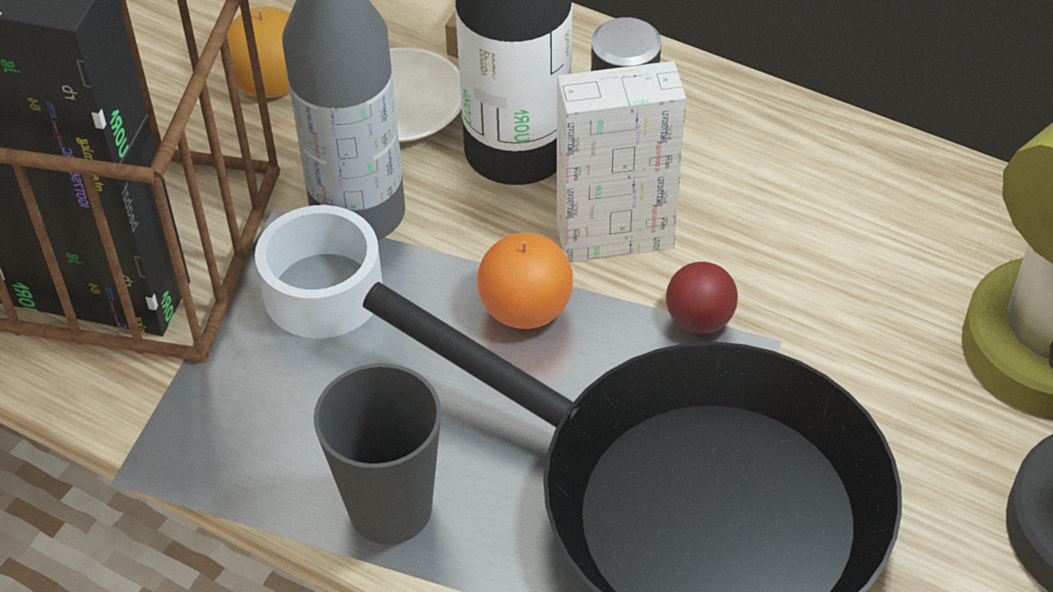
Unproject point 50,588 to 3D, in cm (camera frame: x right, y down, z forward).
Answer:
(-61.3, 37.7, 222.1)

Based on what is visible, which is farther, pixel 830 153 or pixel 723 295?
pixel 830 153

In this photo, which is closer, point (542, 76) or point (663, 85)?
point (663, 85)

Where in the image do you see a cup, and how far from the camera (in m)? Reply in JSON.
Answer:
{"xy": [379, 432], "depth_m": 1.183}

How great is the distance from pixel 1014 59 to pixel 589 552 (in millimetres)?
686

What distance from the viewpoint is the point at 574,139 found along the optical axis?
1.24 metres

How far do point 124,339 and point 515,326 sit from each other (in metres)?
0.29

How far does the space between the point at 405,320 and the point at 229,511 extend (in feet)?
0.60

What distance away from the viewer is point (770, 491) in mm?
1201

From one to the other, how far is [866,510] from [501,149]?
409 millimetres

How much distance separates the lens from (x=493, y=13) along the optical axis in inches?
49.42

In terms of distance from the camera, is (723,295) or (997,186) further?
(997,186)

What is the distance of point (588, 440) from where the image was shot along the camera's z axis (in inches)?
47.68

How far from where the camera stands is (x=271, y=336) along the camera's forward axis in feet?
4.26

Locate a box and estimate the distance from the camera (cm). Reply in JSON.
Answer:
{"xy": [619, 159], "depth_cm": 126.0}

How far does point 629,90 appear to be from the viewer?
1226 mm

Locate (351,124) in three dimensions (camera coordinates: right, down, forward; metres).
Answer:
(-0.127, -0.125, 1.254)

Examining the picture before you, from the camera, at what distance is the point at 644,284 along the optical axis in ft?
4.35

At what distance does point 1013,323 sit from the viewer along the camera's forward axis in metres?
1.24
